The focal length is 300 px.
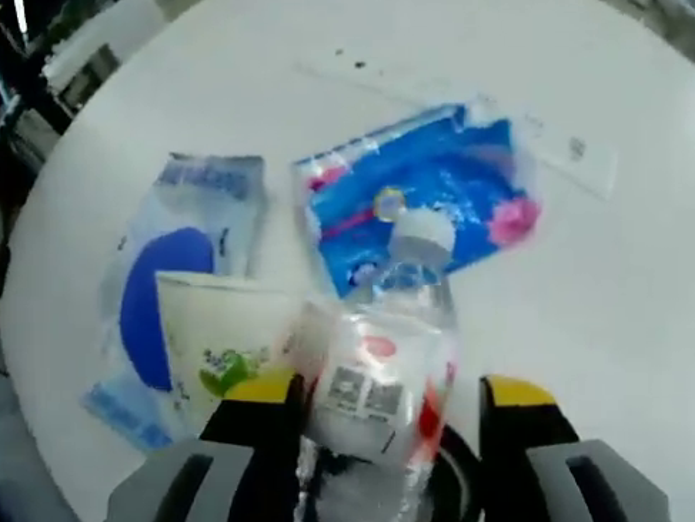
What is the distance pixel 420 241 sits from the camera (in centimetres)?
13.9

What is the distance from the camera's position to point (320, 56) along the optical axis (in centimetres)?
24.5

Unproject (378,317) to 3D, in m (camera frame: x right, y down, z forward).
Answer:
(0.011, 0.021, 0.112)

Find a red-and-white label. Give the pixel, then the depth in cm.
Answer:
[376,425], 9.5 cm

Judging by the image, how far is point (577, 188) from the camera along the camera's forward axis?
165 millimetres

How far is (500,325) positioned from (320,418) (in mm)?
110

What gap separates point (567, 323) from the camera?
14.2 centimetres

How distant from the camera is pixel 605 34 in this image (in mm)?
223

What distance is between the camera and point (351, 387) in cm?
9.8

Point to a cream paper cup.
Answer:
(219,341)

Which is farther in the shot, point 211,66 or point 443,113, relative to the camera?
point 211,66

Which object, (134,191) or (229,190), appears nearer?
(229,190)

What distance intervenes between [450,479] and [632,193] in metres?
0.246

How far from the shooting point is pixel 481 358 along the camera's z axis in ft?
0.479

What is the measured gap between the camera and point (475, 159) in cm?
15.8

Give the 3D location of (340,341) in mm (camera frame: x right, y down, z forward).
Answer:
(-3, 29, 105)

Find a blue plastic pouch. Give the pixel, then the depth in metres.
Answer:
[416,200], 0.164 metres

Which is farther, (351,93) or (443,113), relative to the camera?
(351,93)

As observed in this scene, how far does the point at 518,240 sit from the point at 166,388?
0.777ft

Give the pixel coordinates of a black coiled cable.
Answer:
(455,514)

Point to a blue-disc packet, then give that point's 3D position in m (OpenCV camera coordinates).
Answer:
[144,311], at (-0.139, 0.035, 0.170)

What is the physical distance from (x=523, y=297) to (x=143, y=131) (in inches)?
15.01
